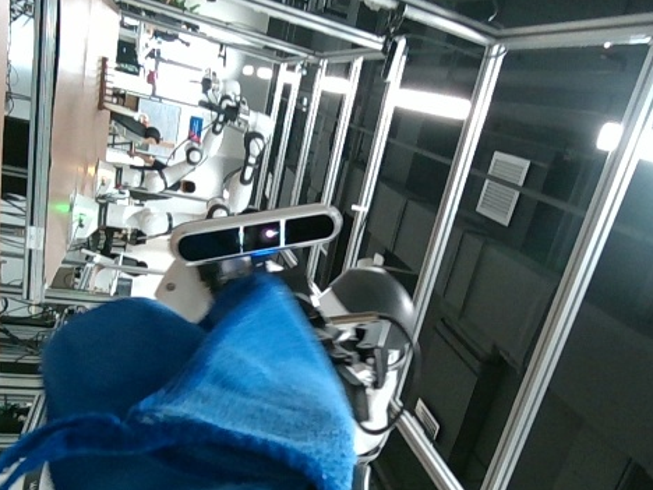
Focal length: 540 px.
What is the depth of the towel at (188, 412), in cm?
12.9
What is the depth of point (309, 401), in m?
0.140
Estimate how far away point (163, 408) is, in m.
0.121
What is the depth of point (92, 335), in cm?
14.9
